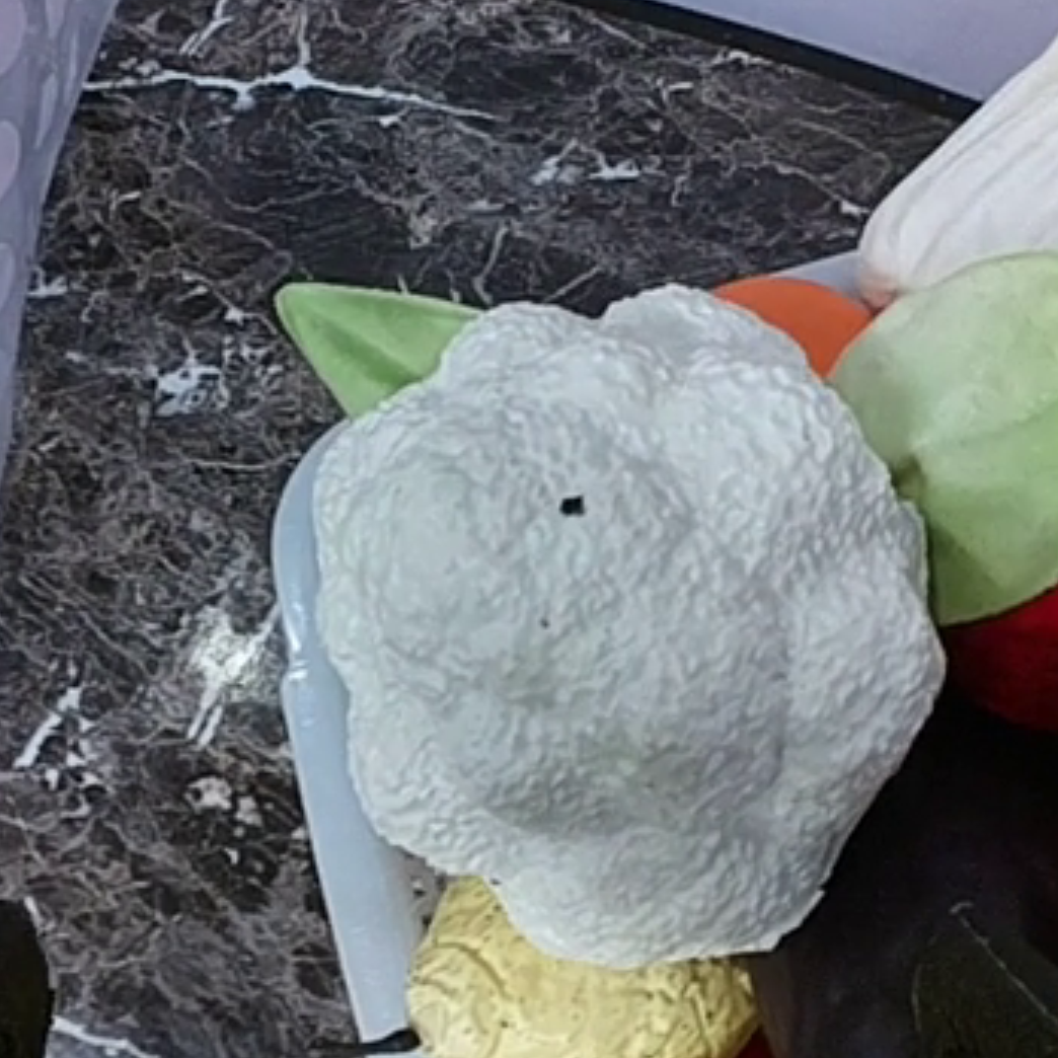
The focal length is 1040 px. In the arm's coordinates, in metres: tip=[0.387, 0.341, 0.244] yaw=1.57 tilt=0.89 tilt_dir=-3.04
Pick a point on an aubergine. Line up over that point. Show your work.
Aubergine: at (977, 837)
Going straight down, the gripper lands at: (538, 951)
Error right in the image ≈ 0.074 m
Error up in the image ≈ 0.014 m
Image right, in the arm's axes = (cos(yaw), sin(yaw)) = (cos(1.57), sin(1.57)) = (0.001, 1.000)
Image up, in the arm's axes = (-sin(yaw), cos(yaw)) = (-1.000, 0.001)
Move = error right × image right + error up × image up = 0.074 × (0.001, 1.000) + 0.014 × (-1.000, 0.001) = (-0.014, 0.074) m
New position = tip + move = (0.387, 0.341) + (-0.014, 0.074) = (0.373, 0.415) m
Length of the move = √((-0.014)² + 0.074²) = 0.075 m
Already lined up (within 0.02 m)? 0.075 ≥ 0.02, so no
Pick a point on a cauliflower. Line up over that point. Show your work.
Cauliflower: at (624, 624)
Going straight down, the gripper lands at: (538, 951)
Error right in the image ≈ 0.015 m
Error up in the image ≈ 0.044 m
Image right, in the arm's axes = (cos(yaw), sin(yaw)) = (cos(1.57), sin(1.57)) = (0.001, 1.000)
Image up, in the arm's axes = (-sin(yaw), cos(yaw)) = (-1.000, 0.001)
Move = error right × image right + error up × image up = 0.015 × (0.001, 1.000) + 0.044 × (-1.000, 0.001) = (-0.044, 0.015) m
New position = tip + move = (0.387, 0.341) + (-0.044, 0.015) = (0.343, 0.356) m
Length of the move = √((-0.044)² + 0.015²) = 0.046 m
Already lined up (within 0.02 m)? 0.046 ≥ 0.02, so no
